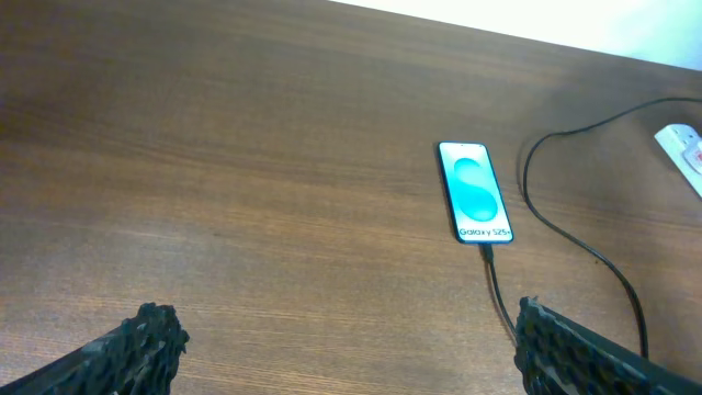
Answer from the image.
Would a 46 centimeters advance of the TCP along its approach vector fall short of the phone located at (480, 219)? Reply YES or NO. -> NO.
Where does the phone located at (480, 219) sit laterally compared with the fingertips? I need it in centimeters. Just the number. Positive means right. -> 17
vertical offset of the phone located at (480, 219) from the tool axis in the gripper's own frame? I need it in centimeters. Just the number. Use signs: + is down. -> 16
